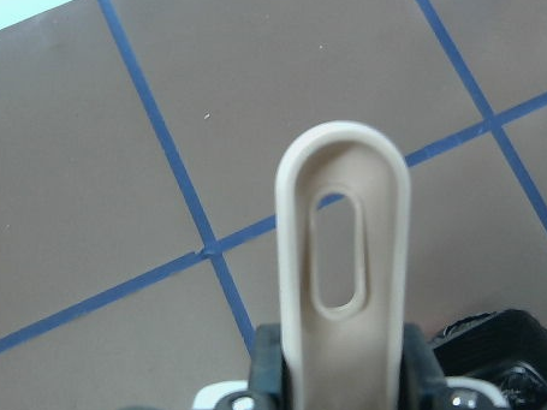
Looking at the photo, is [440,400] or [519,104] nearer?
[440,400]

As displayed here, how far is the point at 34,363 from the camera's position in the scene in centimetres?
40.9

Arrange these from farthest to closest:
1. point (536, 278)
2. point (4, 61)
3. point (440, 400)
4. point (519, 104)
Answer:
point (4, 61) > point (519, 104) > point (536, 278) > point (440, 400)

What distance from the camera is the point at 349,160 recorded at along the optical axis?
13.6cm

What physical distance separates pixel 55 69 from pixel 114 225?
140 millimetres

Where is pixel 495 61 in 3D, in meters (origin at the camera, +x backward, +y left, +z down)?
(-0.443, -0.178, -0.114)

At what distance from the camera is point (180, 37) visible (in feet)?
1.514

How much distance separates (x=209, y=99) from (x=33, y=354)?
0.756 ft

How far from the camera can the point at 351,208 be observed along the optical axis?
0.421m

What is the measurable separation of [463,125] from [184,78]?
0.223 meters

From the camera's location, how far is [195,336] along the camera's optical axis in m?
0.407

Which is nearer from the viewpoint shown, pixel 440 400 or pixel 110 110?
pixel 440 400

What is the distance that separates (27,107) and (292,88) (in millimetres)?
211

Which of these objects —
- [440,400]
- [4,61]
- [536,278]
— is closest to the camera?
[440,400]

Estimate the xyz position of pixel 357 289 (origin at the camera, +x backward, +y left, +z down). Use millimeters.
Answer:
(-147, -22, 22)

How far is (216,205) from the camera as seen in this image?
16.88 inches

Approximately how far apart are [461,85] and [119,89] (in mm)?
271

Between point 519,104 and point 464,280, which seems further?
point 519,104

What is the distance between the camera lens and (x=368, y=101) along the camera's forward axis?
441 mm

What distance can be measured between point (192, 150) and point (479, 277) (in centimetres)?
23.6

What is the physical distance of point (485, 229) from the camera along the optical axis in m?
0.413

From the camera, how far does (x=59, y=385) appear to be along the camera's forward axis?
405 millimetres

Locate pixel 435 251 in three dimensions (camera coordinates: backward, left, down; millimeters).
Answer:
(-411, -120, 35)
